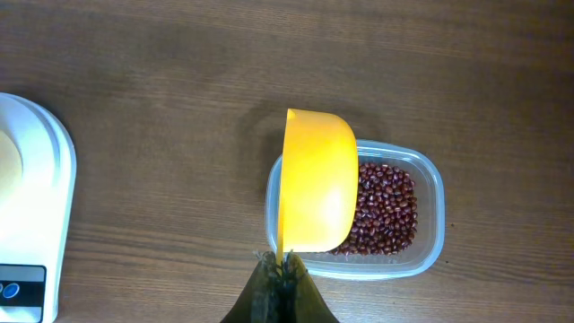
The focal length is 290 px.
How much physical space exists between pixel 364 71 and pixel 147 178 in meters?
0.281

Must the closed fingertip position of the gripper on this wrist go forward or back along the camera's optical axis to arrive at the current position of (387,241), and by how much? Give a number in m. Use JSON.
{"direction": "forward", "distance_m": 0.193}

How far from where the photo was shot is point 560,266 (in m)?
0.346

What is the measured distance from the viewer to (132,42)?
333 millimetres

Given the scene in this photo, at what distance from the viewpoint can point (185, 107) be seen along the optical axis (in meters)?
0.328

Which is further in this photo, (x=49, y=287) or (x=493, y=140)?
(x=493, y=140)

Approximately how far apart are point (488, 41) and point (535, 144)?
0.480 feet

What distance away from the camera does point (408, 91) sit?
35.9 centimetres

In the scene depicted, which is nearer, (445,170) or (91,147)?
(91,147)

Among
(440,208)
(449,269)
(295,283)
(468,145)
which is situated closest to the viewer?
(295,283)

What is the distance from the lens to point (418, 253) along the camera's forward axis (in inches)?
10.46

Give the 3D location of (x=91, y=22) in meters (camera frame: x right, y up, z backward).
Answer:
(-0.221, 0.159, -0.331)

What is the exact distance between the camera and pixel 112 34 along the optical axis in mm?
332

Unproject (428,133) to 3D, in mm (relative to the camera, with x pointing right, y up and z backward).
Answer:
(175, 34, -354)

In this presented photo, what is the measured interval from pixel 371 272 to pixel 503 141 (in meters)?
0.260

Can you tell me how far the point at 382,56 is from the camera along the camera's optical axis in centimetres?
36.3

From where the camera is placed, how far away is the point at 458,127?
0.359 m

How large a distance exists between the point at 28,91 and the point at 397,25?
43.9cm

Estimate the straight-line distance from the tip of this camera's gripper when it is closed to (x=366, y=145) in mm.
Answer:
191

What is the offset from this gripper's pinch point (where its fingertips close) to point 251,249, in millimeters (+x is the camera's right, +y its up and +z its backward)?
(-35, -61, -218)

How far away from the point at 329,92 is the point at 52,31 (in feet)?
1.059

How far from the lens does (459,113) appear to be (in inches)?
14.27

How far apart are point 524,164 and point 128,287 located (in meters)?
0.481

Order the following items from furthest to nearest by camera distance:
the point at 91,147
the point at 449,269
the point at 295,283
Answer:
the point at 449,269
the point at 91,147
the point at 295,283

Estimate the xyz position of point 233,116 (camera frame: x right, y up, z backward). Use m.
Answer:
(-0.058, 0.051, -0.333)

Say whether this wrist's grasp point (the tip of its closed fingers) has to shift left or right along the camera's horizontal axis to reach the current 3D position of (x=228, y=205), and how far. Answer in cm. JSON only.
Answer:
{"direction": "left", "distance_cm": 6.1}

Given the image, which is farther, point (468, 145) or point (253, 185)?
point (468, 145)
